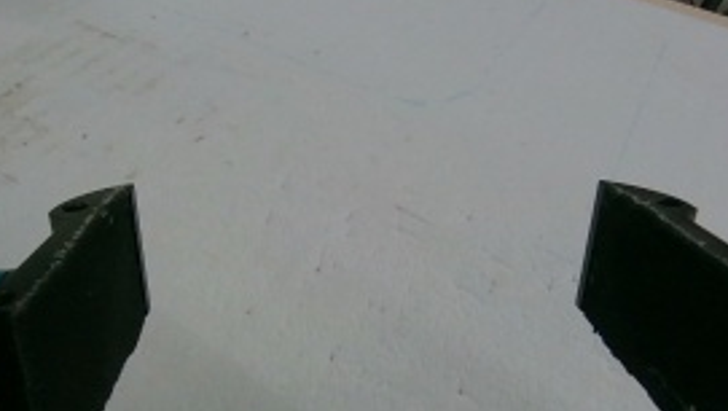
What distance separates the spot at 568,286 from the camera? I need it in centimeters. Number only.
20.1

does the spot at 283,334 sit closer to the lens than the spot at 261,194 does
Yes.

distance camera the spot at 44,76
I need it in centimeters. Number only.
24.8

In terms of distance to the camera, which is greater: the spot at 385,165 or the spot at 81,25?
spot at 81,25

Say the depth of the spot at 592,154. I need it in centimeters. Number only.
26.0

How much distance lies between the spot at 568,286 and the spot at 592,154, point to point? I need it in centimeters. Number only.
8.2

